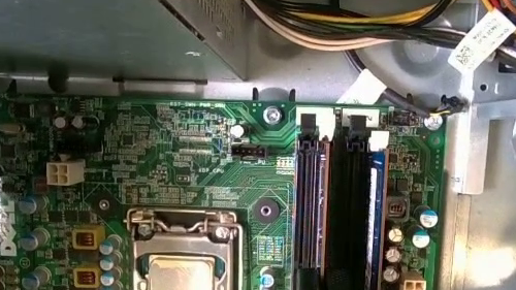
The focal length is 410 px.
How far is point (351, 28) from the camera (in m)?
0.18
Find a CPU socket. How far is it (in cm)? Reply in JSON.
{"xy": [188, 250], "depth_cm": 18.6}
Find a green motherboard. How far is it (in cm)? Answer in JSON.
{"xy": [121, 219], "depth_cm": 18.8}
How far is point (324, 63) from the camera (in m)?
0.19
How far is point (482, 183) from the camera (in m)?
0.19
